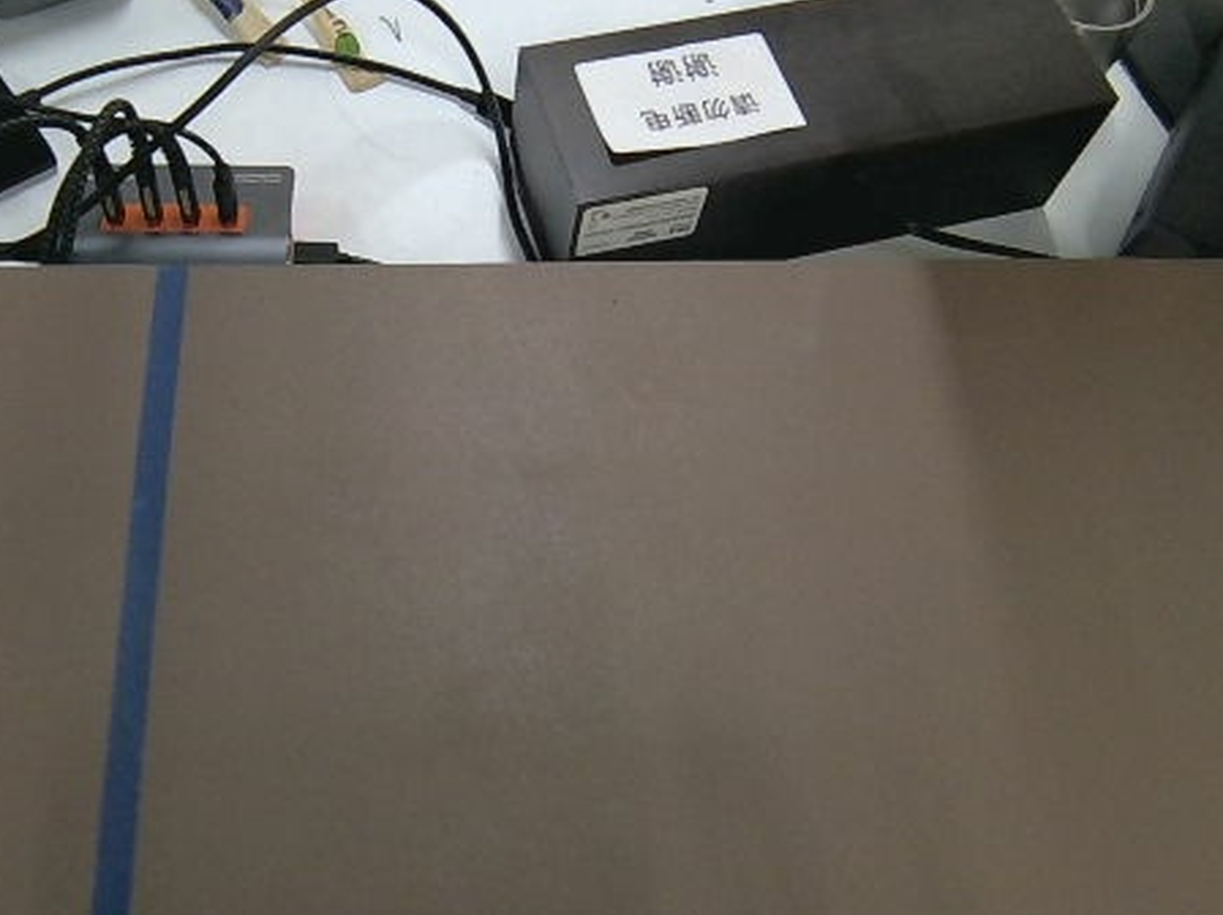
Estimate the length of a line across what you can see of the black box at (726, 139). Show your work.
Real size: about 23.4 cm
Opposite edges: (524, 175), (1101, 75)
Size in the image = sqrt((1101 - 524)^2 + (175 - 75)^2) = 586 px
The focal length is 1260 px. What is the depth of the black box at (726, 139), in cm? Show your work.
Distance = focal length * real size / size in the image = 1260 * 23.4 / 586 = 50.3 cm
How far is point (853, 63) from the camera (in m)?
0.50
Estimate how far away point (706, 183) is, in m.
0.48
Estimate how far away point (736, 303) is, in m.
0.41
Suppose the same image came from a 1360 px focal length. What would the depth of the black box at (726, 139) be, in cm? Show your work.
Distance = focal length * real size / size in the image = 1360 * 23.4 / 586 = 54.3 cm
